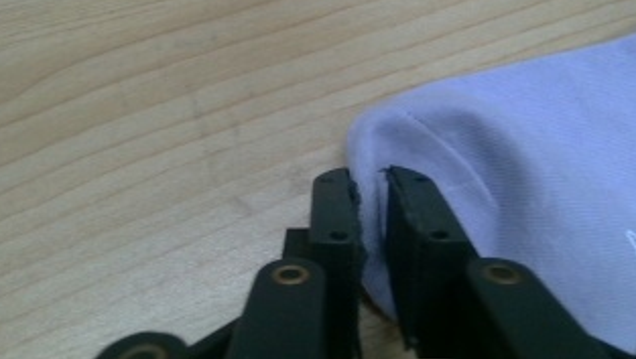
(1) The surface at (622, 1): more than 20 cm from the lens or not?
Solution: no
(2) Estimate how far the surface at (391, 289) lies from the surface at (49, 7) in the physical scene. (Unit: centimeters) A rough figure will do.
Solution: 13
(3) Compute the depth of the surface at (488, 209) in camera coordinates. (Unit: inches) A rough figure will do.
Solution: 4
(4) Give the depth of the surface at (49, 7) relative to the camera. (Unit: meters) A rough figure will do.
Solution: 0.14
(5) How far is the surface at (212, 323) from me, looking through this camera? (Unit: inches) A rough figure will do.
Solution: 4
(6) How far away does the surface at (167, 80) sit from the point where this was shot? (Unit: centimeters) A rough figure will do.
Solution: 13
